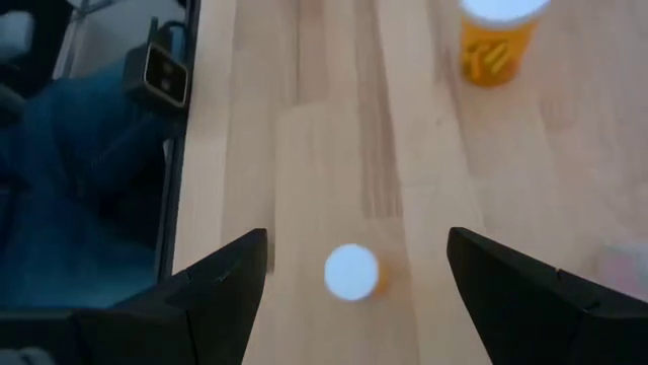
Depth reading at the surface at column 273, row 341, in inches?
8.5
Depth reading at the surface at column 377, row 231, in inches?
8.5
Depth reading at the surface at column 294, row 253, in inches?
9.1
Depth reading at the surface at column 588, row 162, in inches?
7.5
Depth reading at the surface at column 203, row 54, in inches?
12.7
